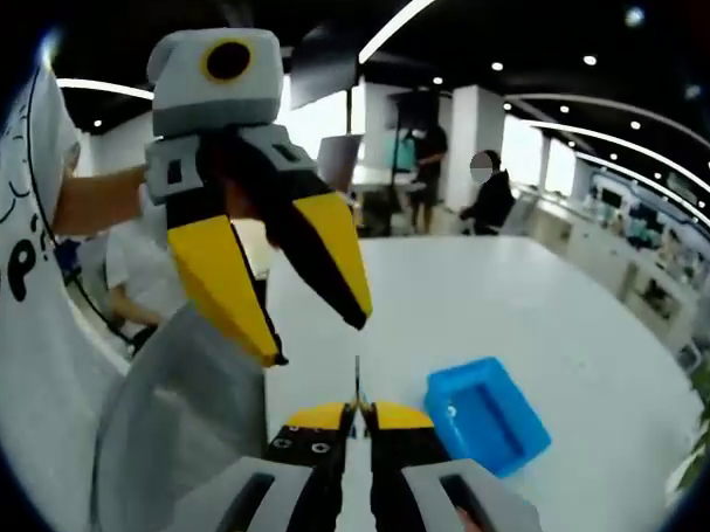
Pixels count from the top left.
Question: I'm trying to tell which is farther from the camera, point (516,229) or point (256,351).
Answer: point (516,229)

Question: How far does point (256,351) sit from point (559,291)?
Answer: 851 millimetres

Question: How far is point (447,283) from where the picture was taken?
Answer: 610 millimetres

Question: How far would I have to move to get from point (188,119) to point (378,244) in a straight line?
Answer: 743 millimetres

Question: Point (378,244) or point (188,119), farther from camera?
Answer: point (378,244)

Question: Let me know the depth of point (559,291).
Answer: 585 millimetres

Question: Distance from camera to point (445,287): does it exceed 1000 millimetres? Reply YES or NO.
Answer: NO

